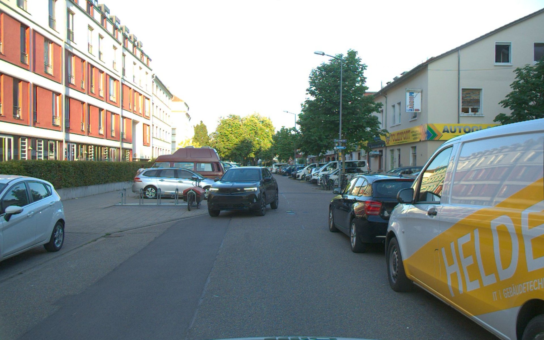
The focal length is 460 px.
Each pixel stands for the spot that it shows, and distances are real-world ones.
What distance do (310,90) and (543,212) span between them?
3130 centimetres

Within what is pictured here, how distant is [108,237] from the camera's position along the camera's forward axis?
11.2 metres

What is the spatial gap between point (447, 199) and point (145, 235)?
844 centimetres

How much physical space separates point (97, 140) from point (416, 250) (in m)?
42.4

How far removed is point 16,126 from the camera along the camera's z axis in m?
28.9

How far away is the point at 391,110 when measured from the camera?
38.5m

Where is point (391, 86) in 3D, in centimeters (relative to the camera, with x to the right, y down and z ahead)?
(945, -629, 3760)

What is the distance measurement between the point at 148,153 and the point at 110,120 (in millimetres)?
15822

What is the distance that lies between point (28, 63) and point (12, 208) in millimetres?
26318

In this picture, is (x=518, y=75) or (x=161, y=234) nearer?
(x=161, y=234)

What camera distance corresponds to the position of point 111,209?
54.0 feet

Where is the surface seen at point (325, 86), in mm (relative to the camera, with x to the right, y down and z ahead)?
(3442, -5460, 32323)

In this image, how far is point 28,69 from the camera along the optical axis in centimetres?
3043

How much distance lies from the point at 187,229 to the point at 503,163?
933 cm

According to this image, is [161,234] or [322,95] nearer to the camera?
[161,234]

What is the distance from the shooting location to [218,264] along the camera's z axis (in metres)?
7.35

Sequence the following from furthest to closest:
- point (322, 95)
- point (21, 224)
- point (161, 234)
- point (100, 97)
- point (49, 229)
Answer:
point (100, 97)
point (322, 95)
point (161, 234)
point (49, 229)
point (21, 224)

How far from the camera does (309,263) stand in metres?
7.42

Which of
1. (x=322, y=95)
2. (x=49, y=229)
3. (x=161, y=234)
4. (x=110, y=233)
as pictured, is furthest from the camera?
(x=322, y=95)

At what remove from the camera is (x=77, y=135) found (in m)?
38.6

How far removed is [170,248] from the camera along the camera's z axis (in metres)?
9.12

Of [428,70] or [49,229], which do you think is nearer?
[49,229]

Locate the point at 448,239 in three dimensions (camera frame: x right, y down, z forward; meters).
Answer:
(1.61, 0.64, 4.28)
